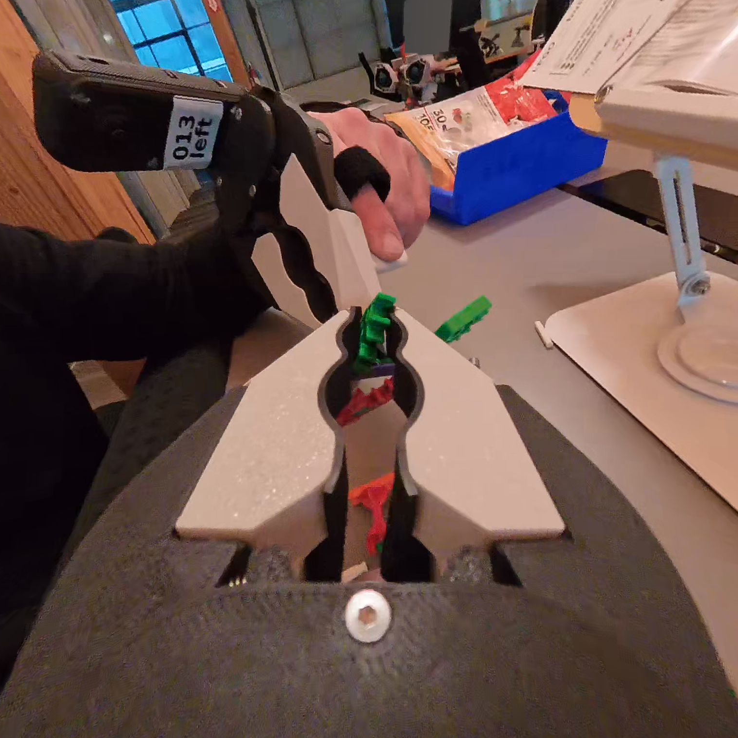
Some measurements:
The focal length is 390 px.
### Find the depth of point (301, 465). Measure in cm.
Roughly 7.5 centimeters.

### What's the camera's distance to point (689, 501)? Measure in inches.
Roughly 8.7 inches.

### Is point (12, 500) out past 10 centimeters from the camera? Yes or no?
Yes.

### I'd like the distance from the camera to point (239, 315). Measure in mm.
Roughly 451 millimeters.

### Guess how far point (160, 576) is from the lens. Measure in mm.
Roughly 59 millimeters.

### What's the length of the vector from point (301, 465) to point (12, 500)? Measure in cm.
Roughly 35.9 centimeters.

